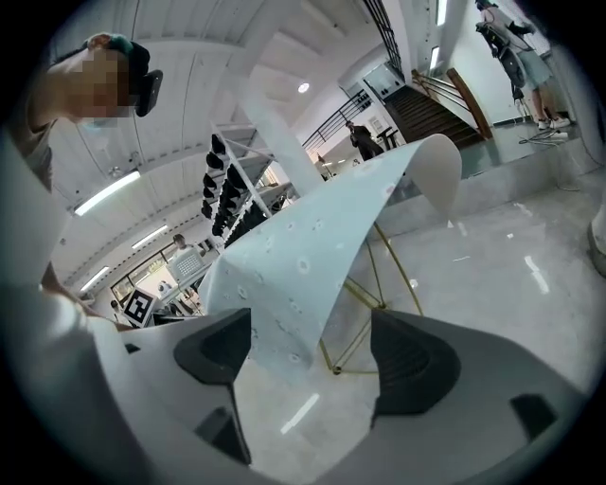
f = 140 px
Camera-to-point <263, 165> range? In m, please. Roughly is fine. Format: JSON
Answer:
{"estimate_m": 1.7}
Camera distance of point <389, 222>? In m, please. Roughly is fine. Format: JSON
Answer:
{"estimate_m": 1.2}
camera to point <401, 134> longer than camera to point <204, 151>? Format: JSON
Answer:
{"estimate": false}
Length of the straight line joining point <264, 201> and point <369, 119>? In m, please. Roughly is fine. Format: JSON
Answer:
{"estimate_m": 6.2}
